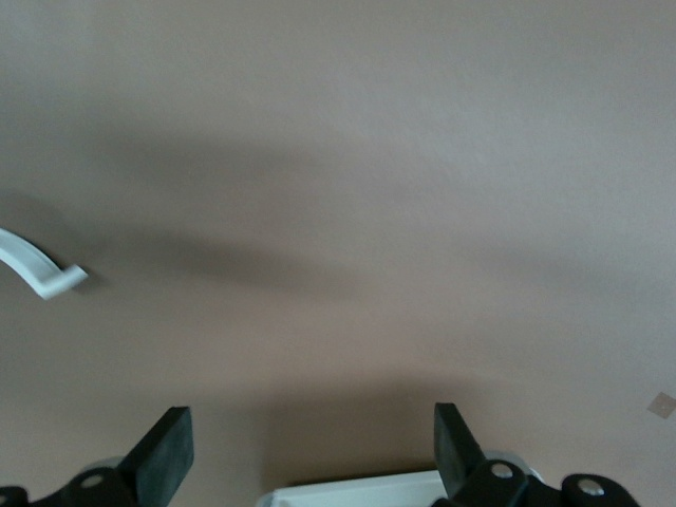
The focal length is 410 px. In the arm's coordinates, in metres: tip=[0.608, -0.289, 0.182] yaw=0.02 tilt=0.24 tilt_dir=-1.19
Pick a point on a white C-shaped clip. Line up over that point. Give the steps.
White C-shaped clip: at (24, 258)
Spot straight below the gripper: (309, 264)
Error right in the image ≈ -0.214 m
Error up in the image ≈ 0.020 m
Image right, in the arm's axes = (cos(yaw), sin(yaw)) = (cos(0.02), sin(0.02)) = (1.000, 0.020)
Image up, in the arm's axes = (-sin(yaw), cos(yaw)) = (-0.020, 1.000)
Move = error right · image right + error up · image up = -0.214 · (1.000, 0.020) + 0.020 · (-0.020, 1.000) = (-0.214, 0.016) m
Goal = tip + move = (0.608, -0.289) + (-0.214, 0.016) = (0.394, -0.273) m
Distance to move = √((-0.214)² + 0.016²) = 0.215 m
Lined up before the move (within 0.02 m)? 0.215 ≥ 0.02, so no
